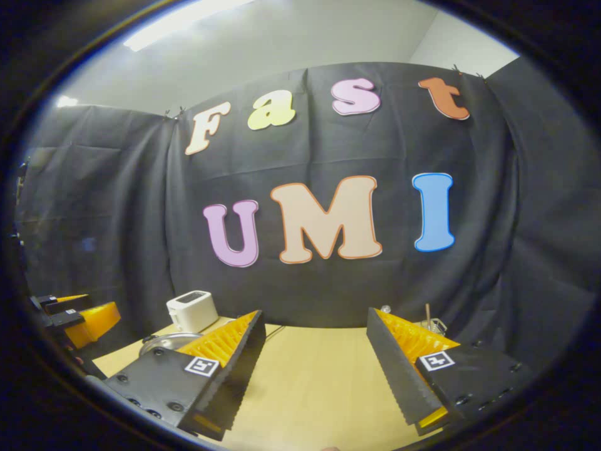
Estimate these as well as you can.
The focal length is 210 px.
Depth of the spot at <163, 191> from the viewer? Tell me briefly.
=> From the lens, the spot at <163, 191> is about 895 mm away.
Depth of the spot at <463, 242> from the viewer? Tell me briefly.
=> From the lens, the spot at <463, 242> is about 557 mm away.
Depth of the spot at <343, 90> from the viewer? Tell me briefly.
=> From the lens, the spot at <343, 90> is about 635 mm away.
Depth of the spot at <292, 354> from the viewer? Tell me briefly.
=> From the lens, the spot at <292, 354> is about 554 mm away.
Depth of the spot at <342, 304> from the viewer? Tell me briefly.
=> From the lens, the spot at <342, 304> is about 696 mm away.
